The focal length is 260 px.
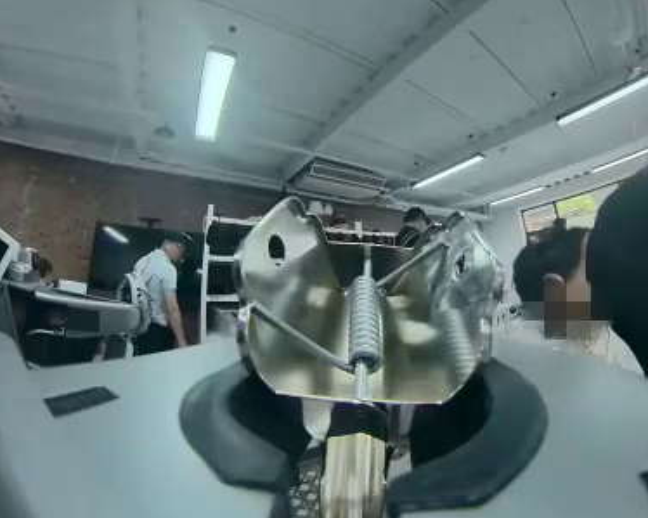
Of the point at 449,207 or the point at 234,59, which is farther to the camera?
the point at 449,207

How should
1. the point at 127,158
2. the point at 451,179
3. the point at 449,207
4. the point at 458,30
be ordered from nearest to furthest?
the point at 458,30 → the point at 127,158 → the point at 451,179 → the point at 449,207

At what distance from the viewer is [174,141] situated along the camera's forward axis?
116.73 inches

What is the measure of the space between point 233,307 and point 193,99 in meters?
2.192

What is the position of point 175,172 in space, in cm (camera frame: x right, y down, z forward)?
(-200.9, -104.4, 320.4)

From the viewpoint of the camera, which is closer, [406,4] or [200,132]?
[406,4]

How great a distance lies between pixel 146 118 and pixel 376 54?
2.605 m

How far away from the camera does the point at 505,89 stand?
5.958 feet

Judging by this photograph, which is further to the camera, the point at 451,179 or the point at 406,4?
the point at 451,179

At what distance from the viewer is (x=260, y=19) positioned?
1.321m

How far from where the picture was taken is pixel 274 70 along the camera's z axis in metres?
1.827

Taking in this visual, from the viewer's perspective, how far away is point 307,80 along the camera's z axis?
1.955 m

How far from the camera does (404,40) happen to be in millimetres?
1436

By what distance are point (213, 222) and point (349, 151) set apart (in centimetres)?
192.0

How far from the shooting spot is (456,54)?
1500 mm

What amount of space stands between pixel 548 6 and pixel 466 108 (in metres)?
1.365

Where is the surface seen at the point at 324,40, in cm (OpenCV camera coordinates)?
(-5.0, -158.7, 150.1)

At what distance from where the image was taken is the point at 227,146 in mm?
3134

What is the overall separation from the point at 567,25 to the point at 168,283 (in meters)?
3.596

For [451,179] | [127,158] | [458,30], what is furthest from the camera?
[451,179]

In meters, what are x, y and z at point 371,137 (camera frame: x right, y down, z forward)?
(0.562, -1.468, 2.908)

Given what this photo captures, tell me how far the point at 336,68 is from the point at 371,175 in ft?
6.597

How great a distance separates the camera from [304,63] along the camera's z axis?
5.705 ft
